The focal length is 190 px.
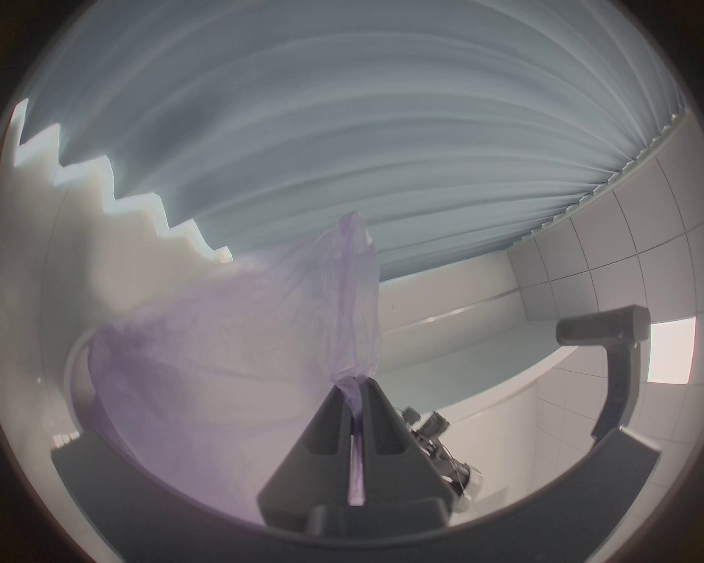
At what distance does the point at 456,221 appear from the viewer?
0.998m

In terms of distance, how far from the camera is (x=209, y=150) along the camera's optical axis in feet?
1.041

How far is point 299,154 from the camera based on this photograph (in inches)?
16.90

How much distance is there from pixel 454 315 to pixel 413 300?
0.517m

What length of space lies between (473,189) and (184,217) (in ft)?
3.595

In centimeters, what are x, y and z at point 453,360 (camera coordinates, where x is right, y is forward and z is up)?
(113.4, 189.1, -87.3)

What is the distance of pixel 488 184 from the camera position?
656 millimetres

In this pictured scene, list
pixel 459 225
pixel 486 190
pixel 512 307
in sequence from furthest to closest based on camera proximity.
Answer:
1. pixel 512 307
2. pixel 459 225
3. pixel 486 190

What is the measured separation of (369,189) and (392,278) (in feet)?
5.282

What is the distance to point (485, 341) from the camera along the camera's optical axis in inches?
74.03

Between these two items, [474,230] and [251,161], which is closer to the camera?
[251,161]

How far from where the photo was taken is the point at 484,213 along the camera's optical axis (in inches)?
36.13

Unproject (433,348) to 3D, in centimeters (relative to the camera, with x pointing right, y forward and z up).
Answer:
(95.7, 205.0, -77.2)

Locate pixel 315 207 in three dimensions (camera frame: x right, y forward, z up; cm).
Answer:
(-12.9, 63.6, 26.4)

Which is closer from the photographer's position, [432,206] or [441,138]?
[441,138]

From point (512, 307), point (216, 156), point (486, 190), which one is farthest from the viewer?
point (512, 307)

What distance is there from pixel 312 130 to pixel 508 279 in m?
2.415

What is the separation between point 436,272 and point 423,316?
529 millimetres

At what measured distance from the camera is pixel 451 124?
384 mm

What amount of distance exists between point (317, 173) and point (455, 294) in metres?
2.063

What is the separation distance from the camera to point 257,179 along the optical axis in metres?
0.439

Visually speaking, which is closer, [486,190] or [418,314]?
[486,190]

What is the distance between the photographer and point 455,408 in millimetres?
1027
